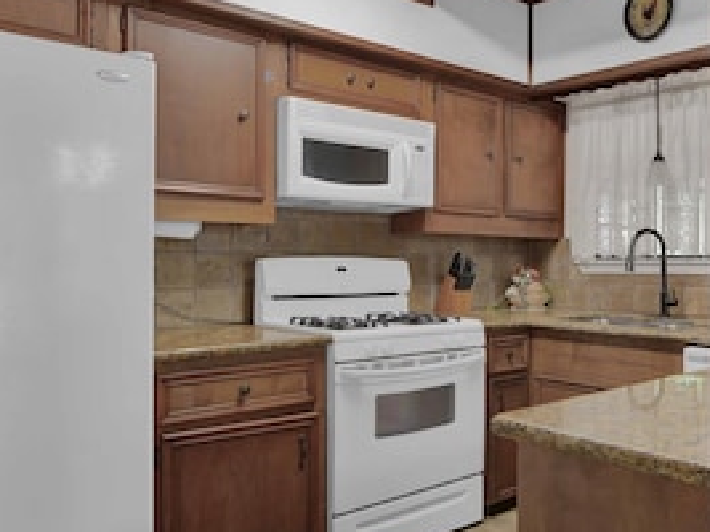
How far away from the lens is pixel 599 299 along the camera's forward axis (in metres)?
3.70

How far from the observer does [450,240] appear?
3813 mm

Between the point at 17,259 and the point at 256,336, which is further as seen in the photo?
the point at 256,336

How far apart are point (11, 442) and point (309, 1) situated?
6.29 feet

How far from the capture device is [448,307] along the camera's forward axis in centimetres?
359

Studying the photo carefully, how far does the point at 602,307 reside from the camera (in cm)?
368

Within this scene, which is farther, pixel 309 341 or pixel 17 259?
pixel 309 341

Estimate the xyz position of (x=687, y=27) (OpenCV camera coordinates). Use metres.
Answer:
(1.50, -1.08, 3.04)

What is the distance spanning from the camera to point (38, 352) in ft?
7.01

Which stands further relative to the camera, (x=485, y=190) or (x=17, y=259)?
(x=485, y=190)

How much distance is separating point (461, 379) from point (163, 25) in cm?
172

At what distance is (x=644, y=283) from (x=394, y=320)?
133 centimetres

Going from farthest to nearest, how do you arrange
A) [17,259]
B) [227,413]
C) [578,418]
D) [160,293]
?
[160,293] → [227,413] → [17,259] → [578,418]

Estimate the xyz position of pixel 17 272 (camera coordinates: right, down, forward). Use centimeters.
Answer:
(-82, 2, 211)

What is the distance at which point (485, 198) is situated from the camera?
3.58m

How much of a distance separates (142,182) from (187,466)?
90 centimetres

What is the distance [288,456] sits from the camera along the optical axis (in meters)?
2.66

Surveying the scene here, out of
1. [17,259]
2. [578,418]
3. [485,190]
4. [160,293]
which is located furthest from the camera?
[485,190]

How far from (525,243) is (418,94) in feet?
3.94

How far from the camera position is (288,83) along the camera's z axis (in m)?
3.03

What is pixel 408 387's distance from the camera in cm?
286

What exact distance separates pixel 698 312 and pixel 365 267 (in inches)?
63.4

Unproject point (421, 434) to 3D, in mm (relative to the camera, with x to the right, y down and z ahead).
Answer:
(286, 678, 2917)
